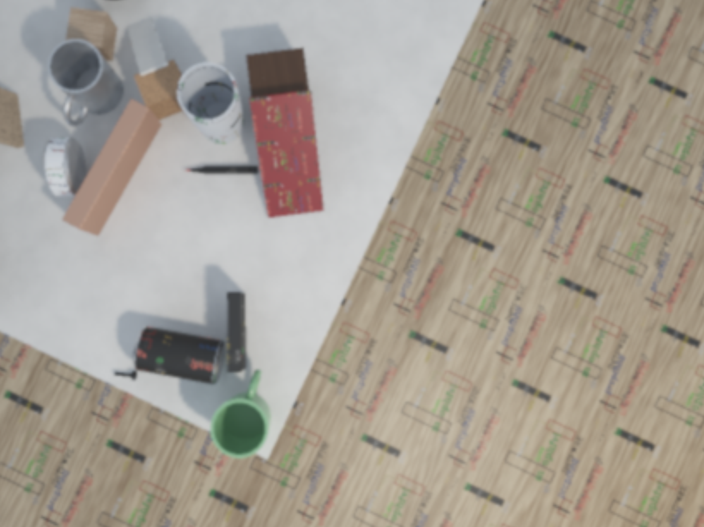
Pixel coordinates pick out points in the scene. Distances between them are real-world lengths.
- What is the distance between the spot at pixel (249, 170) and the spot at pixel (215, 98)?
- ~12.1 centimeters.
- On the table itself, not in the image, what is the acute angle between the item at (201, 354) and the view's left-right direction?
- ~10°.
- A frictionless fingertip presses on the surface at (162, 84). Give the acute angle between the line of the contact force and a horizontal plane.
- ~90°.
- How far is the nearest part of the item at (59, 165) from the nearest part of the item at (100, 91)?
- ~1.7 centimeters.
